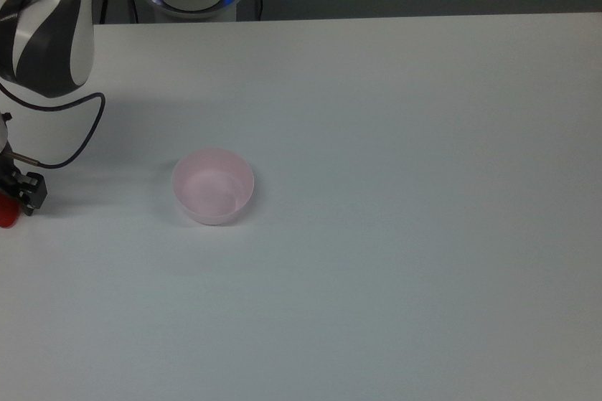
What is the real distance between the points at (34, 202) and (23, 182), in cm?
4.0
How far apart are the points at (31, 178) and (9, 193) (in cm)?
4.3
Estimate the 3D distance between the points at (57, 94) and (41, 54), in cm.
5.2
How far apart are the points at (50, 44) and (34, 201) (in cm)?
26.5
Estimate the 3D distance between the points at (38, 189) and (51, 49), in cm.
23.9
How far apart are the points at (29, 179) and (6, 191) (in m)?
0.040
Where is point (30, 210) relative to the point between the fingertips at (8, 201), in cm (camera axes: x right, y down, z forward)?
3.8, 1.4, -1.7
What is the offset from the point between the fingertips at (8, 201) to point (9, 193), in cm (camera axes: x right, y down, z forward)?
3.1, -0.5, -7.7
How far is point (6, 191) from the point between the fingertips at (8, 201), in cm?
8.6
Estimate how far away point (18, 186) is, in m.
0.873
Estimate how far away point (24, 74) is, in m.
0.683
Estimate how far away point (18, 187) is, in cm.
87.1
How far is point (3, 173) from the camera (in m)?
0.806
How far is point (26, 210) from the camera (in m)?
0.911
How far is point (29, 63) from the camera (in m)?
0.671
